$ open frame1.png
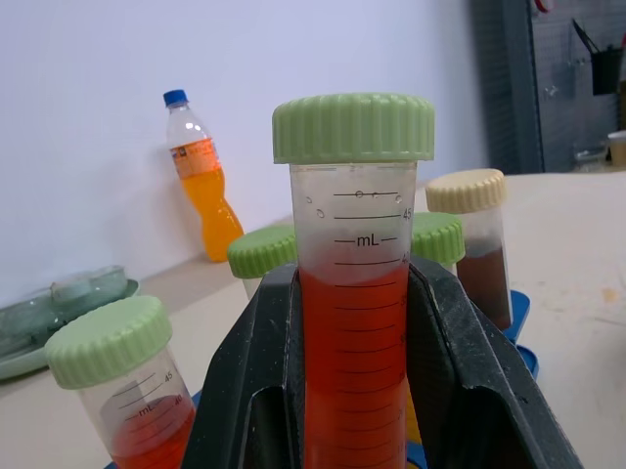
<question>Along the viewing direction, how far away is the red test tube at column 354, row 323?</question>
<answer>Approximately 3.1 in.</answer>
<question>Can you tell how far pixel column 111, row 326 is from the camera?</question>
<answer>Approximately 4.6 in.</answer>
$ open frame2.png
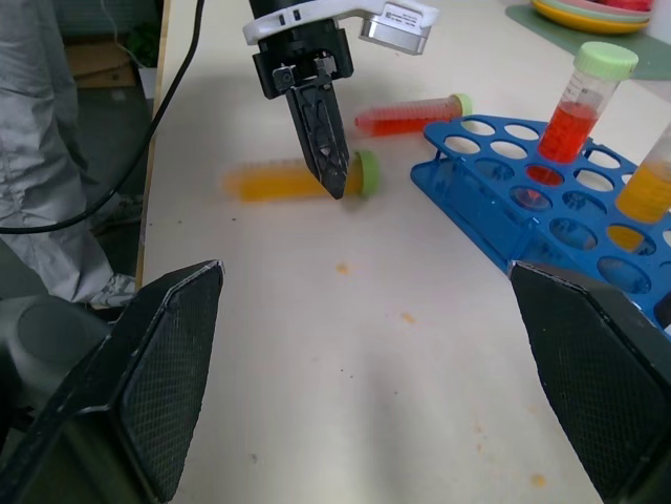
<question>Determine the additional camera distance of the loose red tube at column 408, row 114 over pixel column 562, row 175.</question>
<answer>Approximately 3.4 in.</answer>
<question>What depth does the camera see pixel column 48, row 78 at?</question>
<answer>Approximately 32.6 in.</answer>
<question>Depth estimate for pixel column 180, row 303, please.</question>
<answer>Approximately 2.9 in.</answer>
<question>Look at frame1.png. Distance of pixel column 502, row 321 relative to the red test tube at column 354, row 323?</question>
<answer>Approximately 5.6 in.</answer>
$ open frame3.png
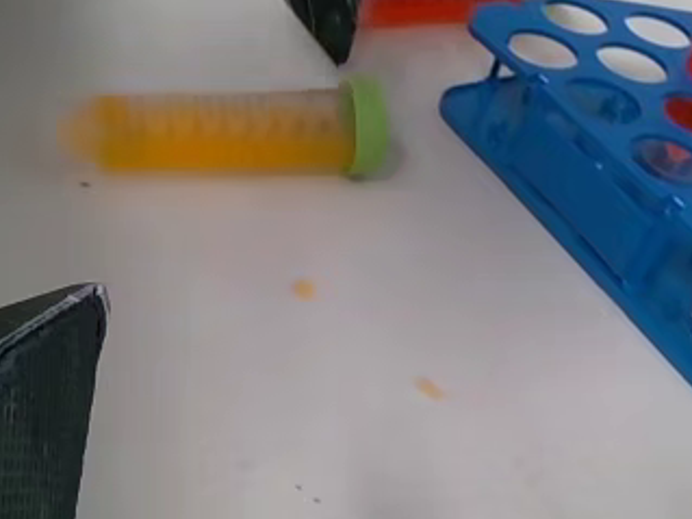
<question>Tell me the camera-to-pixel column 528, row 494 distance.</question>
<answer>Approximately 9.2 in.</answer>
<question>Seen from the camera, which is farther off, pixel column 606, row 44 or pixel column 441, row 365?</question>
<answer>Pixel column 606, row 44.</answer>
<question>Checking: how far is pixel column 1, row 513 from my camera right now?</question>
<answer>Approximately 2.7 in.</answer>
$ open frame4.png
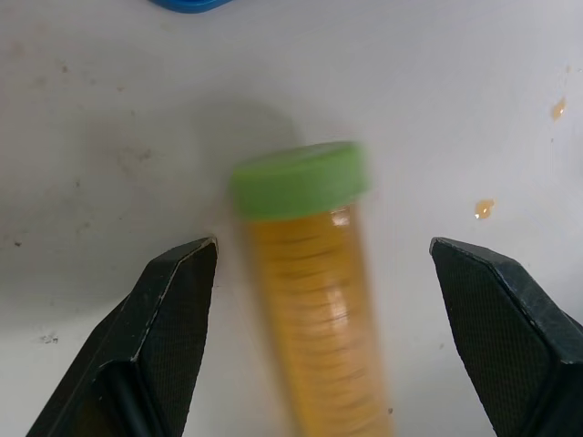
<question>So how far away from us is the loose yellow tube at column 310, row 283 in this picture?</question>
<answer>Approximately 4.2 in.</answer>
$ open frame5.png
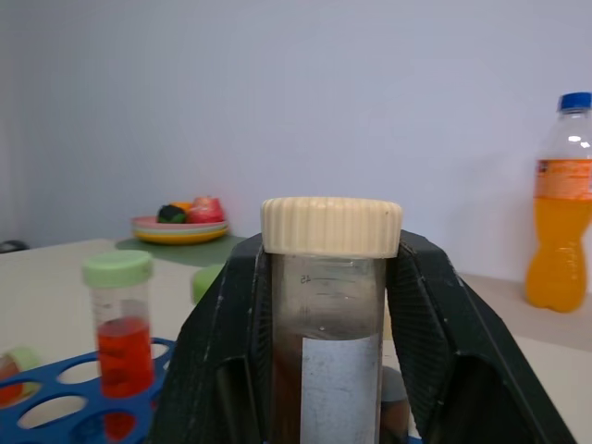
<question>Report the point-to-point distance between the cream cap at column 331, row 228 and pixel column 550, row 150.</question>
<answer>Approximately 17.9 in.</answer>
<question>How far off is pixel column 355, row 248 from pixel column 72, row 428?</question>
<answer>Approximately 6.8 in.</answer>
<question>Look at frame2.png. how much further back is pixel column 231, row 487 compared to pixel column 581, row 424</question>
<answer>Approximately 4.0 in.</answer>
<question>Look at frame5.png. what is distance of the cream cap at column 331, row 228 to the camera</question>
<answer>Approximately 2.9 in.</answer>
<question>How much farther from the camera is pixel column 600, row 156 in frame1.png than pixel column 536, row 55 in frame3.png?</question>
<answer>33.0 in.</answer>
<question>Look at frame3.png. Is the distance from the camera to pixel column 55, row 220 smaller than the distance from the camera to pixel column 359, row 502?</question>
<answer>No.</answer>
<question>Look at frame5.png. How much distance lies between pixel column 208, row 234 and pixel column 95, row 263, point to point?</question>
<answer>Approximately 21.5 in.</answer>
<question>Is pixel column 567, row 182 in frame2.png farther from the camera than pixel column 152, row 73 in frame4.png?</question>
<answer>Yes.</answer>
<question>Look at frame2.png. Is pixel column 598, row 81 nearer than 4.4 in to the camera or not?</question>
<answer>No.</answer>
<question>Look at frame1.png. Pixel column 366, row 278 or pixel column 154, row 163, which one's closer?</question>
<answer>Pixel column 366, row 278.</answer>
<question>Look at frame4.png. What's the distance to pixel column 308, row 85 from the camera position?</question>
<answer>Approximately 4.2 in.</answer>
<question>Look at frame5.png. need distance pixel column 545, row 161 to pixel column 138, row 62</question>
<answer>Approximately 33.9 in.</answer>
